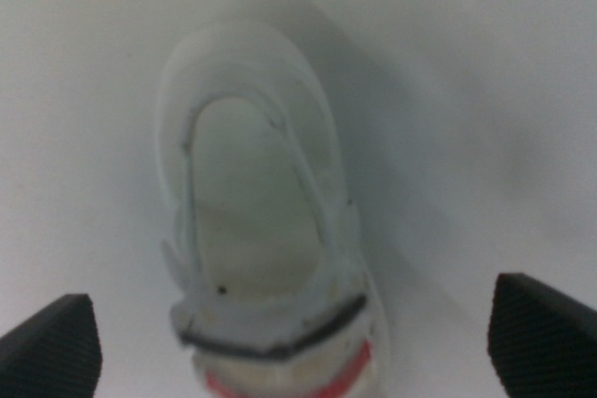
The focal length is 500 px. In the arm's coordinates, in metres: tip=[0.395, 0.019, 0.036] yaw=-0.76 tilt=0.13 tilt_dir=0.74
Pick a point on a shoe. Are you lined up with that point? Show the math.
Shoe: pixel (254, 221)
Going straight down, the gripper lands at: (287, 264)
Error right in the image ≈ -0.010 m
Error up in the image ≈ 0.014 m
Image right, in the arm's axes = (cos(yaw), sin(yaw)) = (cos(-0.76), sin(-0.76)) = (0.725, -0.689)
Image up, in the arm's axes = (-sin(yaw), cos(yaw)) = (0.689, 0.725)
Move = error right × image right + error up × image up = -0.010 × (0.725, -0.689) + 0.014 × (0.689, 0.725) = (0.002, 0.017) m
Target = tip + move = (0.395, 0.019) + (0.002, 0.017) = (0.397, 0.036) m
Distance to move = √(0.002² + 0.017²) = 0.017 m
Lined up (within 0.02 m)? 0.017 < 0.02, so yes
